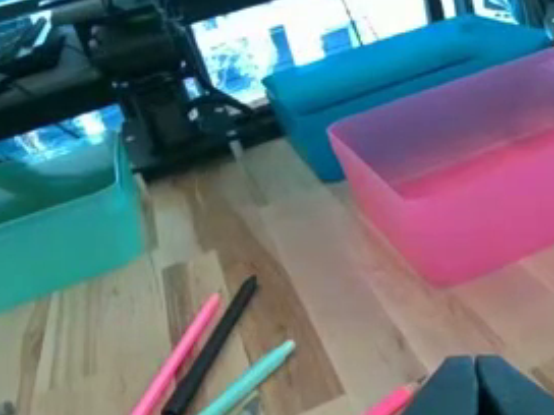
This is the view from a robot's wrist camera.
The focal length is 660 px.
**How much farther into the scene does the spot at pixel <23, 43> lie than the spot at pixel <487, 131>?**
0.616 meters

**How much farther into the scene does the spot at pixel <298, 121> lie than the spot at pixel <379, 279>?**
0.178 meters

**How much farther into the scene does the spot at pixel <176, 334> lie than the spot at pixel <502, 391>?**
0.374 meters

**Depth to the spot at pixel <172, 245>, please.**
0.591 meters

